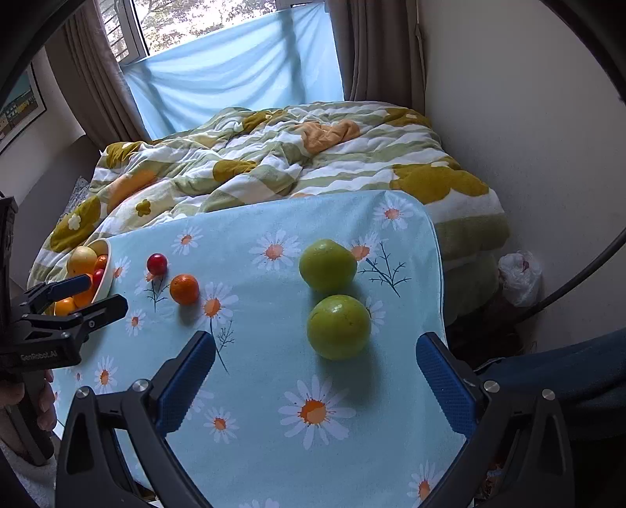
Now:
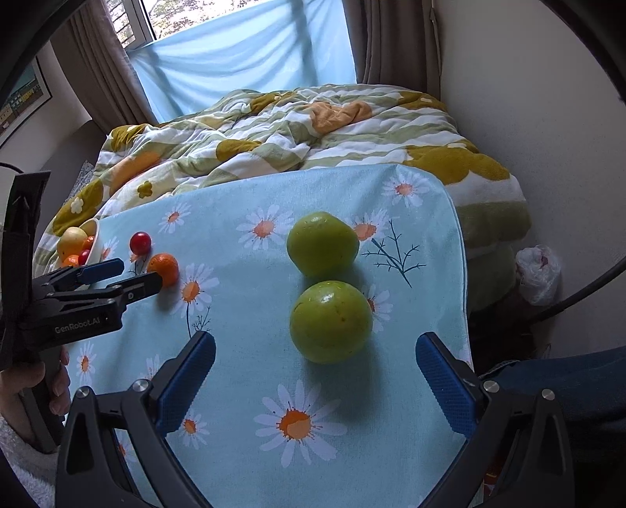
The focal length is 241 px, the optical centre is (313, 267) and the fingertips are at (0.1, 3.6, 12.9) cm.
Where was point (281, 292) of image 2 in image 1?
[294, 305]
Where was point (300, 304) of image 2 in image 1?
[316, 314]
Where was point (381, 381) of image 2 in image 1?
[381, 373]
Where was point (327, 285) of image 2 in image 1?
[335, 298]
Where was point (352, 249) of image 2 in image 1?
[352, 269]
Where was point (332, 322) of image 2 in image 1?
[342, 327]
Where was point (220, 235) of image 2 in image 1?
[234, 257]
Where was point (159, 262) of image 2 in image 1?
[182, 281]
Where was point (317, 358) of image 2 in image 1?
[331, 356]
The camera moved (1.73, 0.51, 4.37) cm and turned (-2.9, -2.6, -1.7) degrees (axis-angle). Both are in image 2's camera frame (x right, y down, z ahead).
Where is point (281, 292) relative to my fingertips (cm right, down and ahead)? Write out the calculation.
Same point in image 1: (294, 305)
Lens distortion: small
With the camera's turn undone = (294, 305) rotated by (2.9, 2.6, 1.7) degrees = (304, 292)
Parallax in x = 304 - 281 = 23 px
Pixels from centre = 304 - 313 = -9 px
Depth = (focal length × move right - pixels from centre × move ahead) / parallax = (241 × 1.73 - (-9) × 4.37) / 23 = (416.93 - (-39.33)) / 23 = 456.26 / 23 = 19.8 cm
Right of the camera = (x - centre x) × depth / focal length = (281 - 313) × 19.8 / 241 = -2.6 cm
Down from the camera = (y - centre y) × depth / focal length = (292 - 267) × 19.8 / 241 = 2.1 cm
From the fingertips = (right, down, depth) - fingertips = (-2.6, 2.1, 19.8) - (0.1, 3.6, 12.9) = (-2.7, -1.5, 6.9) cm
Between the fingers? no
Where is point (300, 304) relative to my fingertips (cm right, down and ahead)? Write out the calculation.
Same point in image 1: (316, 314)
Lens distortion: small
With the camera's turn undone = (316, 314) rotated by (2.9, 2.6, 1.7) degrees = (326, 302)
Parallax in x = 326 - 300 = 26 px
Pixels from centre = 326 - 313 = 13 px
Depth = (focal length × move right - pixels from centre × move ahead) / parallax = (241 × 1.73 - 13 × 4.37) / 26 = (416.93 - 56.81) / 26 = 360.12 / 26 = 13.9 cm
Right of the camera = (x - centre x) × depth / focal length = (300 - 313) × 13.9 / 241 = -0.7 cm
Down from the camera = (y - centre y) × depth / focal length = (304 - 267) × 13.9 / 241 = 2.1 cm
From the fingertips = (right, down, depth) - fingertips = (-0.7, 2.1, 13.9) - (0.1, 3.6, 12.9) = (-0.8, -1.5, 1.0) cm
Between the fingers? maybe
